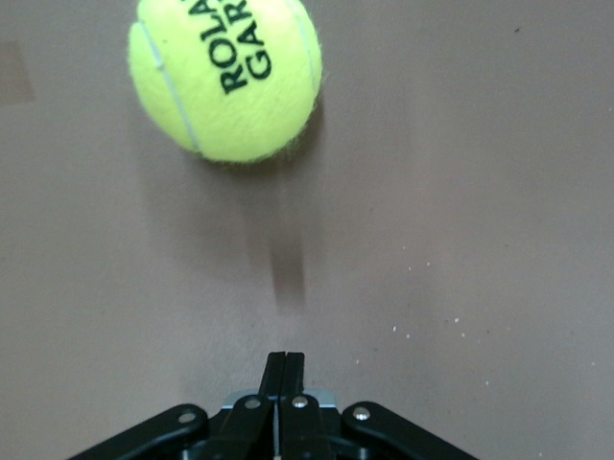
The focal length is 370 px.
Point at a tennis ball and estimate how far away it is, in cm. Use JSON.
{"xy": [226, 71], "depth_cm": 11.1}
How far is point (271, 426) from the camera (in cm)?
11.4
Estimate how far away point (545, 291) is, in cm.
21.1
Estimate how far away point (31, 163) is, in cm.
16.5
